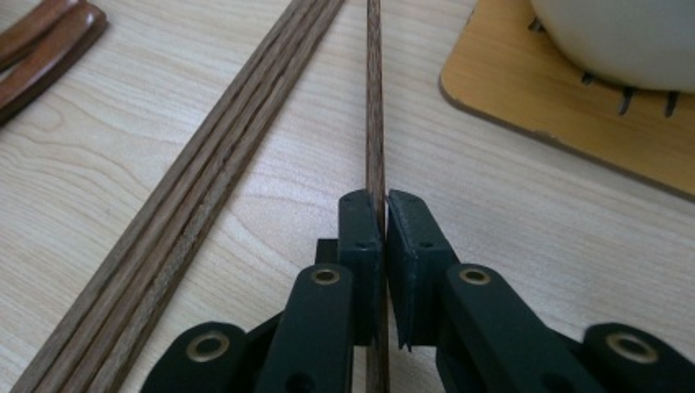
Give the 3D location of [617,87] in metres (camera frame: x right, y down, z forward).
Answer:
(0.104, -0.042, 0.136)

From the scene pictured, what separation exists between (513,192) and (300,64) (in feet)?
0.319

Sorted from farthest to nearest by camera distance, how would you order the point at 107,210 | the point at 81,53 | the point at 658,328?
the point at 81,53
the point at 107,210
the point at 658,328

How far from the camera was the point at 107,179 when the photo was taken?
13.6 centimetres

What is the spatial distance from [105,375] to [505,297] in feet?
0.383

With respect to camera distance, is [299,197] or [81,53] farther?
[81,53]

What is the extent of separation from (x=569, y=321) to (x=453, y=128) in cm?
7.7

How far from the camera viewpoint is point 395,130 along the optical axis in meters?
0.138

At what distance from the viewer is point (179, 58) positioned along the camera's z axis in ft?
0.509

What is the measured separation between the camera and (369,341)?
79 mm

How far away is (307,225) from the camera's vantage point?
0.127 m

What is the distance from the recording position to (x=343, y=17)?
0.521ft

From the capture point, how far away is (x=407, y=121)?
0.457 ft

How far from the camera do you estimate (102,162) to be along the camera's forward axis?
0.456 ft

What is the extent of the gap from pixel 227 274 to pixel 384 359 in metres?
0.065

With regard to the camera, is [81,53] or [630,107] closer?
[630,107]

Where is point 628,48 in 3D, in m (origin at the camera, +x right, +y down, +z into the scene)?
(0.084, -0.044, 0.105)

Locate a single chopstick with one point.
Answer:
(374, 99)
